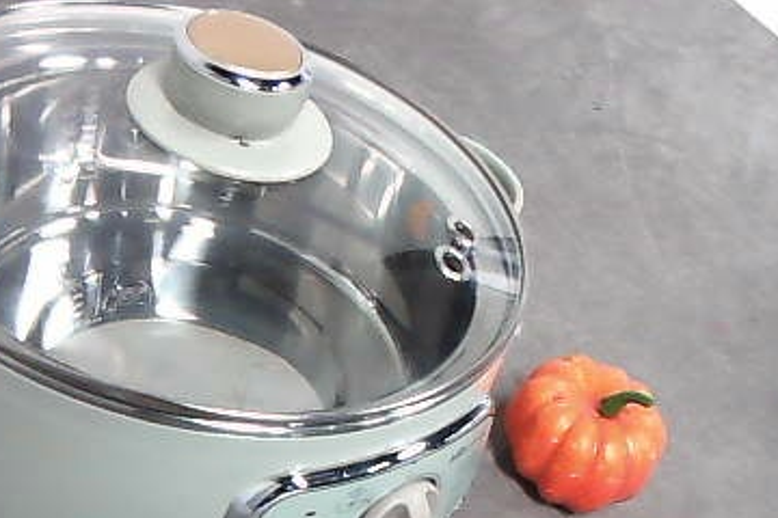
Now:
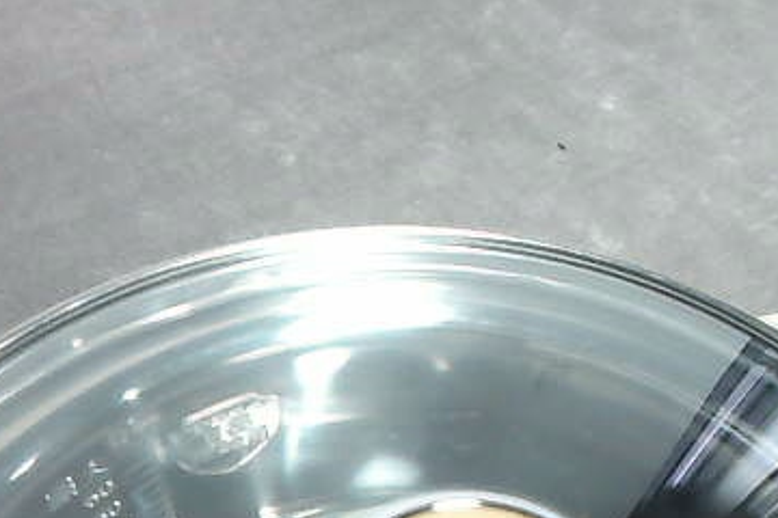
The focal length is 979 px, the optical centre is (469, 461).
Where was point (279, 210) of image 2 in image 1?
hidden
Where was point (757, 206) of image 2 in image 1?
hidden
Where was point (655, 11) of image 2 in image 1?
[457, 80]
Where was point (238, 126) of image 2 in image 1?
hidden
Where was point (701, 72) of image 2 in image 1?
[478, 117]
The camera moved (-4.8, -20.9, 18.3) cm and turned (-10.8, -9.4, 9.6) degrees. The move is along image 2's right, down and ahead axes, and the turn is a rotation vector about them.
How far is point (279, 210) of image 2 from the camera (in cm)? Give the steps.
In image 1: hidden, so can't triangulate
Estimated depth ~ 41.7 cm
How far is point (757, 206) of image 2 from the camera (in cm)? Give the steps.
In image 1: hidden, so can't triangulate
Estimated depth ~ 44.9 cm
